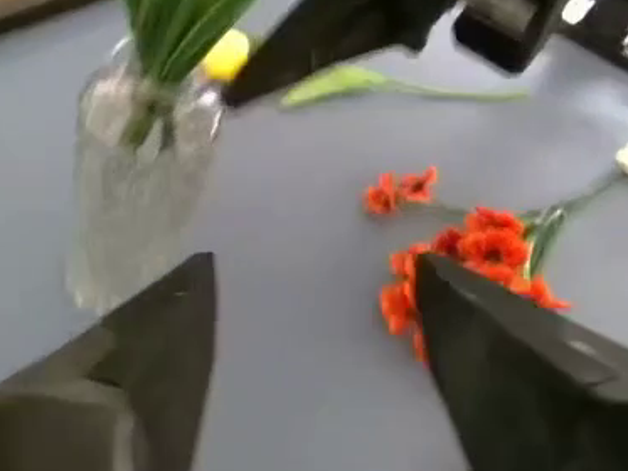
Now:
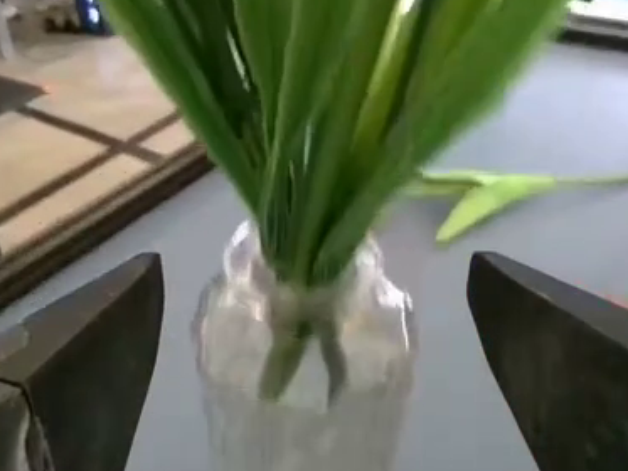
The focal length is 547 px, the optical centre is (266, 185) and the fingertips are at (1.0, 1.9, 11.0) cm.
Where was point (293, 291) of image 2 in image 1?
[149, 85]
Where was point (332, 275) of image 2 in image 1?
[175, 79]
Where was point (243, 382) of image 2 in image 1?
[106, 135]
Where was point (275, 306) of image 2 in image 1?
[135, 92]
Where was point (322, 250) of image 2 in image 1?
[170, 61]
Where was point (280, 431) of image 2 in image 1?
[122, 169]
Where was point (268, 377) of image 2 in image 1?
[123, 135]
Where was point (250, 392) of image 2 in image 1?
[109, 142]
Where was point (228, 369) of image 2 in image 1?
[97, 125]
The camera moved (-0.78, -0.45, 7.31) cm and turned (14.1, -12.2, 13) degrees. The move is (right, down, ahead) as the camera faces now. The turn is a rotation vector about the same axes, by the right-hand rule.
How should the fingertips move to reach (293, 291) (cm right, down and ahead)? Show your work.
Match in image 1: (149, 85)
Lens distortion: small
With the camera's turn undone = (149, 85) rotated by (-14.1, 12.2, -13) degrees = (264, 236)
Disparity in y = 236 - 291 = -55 px
Pixels from centre = 236 - 185 = 51 px
Depth = (focal length × move down - pixels from centre × move ahead) / disparity = (547 × (-0.45) - 51 × 7.31) / (-55) = (-246.15 - 372.81) / (-55) = -618.96 / (-55) = 11.3 cm
Right of the camera = (x - centre x) × depth / focal length = (293 - 266) × 11.3 / 547 = 0.6 cm
Down from the camera = (y - centre y) × depth / focal length = (291 - 185) × 11.3 / 547 = 2.2 cm
From the fingertips = (right, down, depth) - fingertips = (0.6, 2.2, 11.3) - (1.0, 1.9, 11.0) = (-0.4, 0.3, 0.3) cm
Between the fingers? yes
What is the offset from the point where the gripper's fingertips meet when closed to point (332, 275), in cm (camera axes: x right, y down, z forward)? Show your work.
Match in image 1: (175, 79)
Lens distortion: small
With the camera's turn undone = (175, 79) rotated by (-14.1, 12.2, -13) degrees = (287, 224)
Disparity in y = 224 - 275 = -51 px
Pixels from centre = 224 - 185 = 39 px
Depth = (focal length × move down - pixels from centre × move ahead) / disparity = (547 × (-0.45) - 39 × 7.31) / (-51) = (-246.15 - 285.09) / (-51) = -531.24 / (-51) = 10.4 cm
Right of the camera = (x - centre x) × depth / focal length = (332 - 266) × 10.4 / 547 = 1.3 cm
Down from the camera = (y - centre y) × depth / focal length = (275 - 185) × 10.4 / 547 = 1.7 cm
From the fingertips = (right, down, depth) - fingertips = (1.3, 1.7, 10.4) - (1.0, 1.9, 11.0) = (0.3, -0.2, -0.6) cm
Between the fingers? yes
